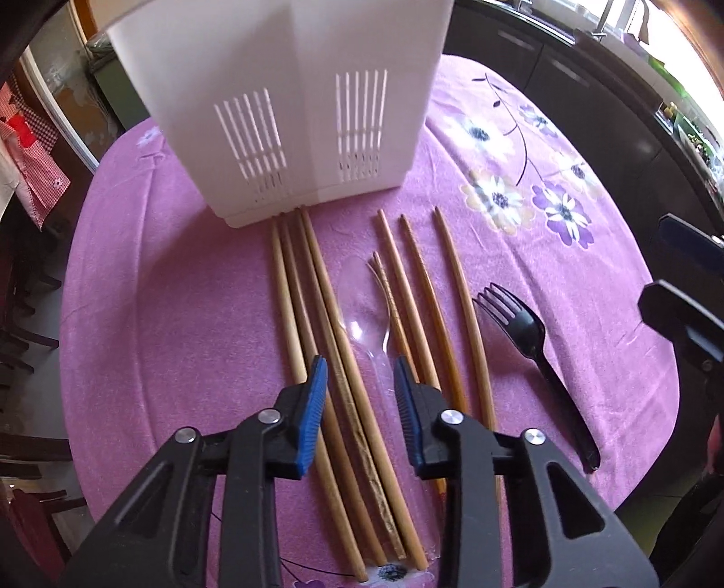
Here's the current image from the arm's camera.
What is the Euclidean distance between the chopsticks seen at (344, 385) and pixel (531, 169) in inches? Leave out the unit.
9.5
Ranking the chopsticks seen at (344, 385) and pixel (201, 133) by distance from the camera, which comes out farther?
chopsticks seen at (344, 385)
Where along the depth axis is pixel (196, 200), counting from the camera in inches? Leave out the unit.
7.2
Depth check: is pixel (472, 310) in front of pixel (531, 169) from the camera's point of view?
yep
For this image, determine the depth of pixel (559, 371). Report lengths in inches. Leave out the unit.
5.7
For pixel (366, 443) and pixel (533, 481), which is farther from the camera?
pixel (366, 443)
